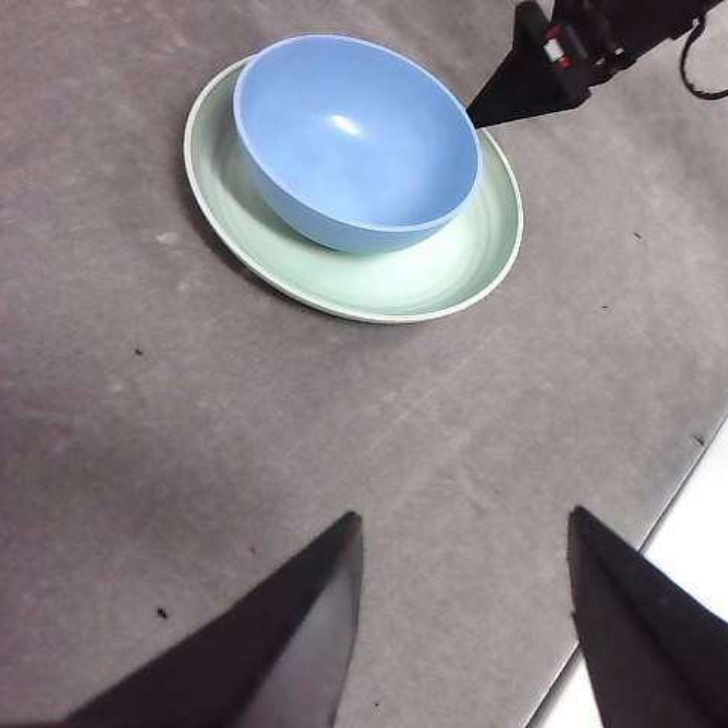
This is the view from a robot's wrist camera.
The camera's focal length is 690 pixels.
the blue bowl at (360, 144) vertical alignment error from the gripper axis, hand camera (inches; positive means down) ... -1.9
the green plate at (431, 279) lateral offset from the fingertips (inches; count left as positive) ... +0.9
the blue bowl left/right of gripper ... left
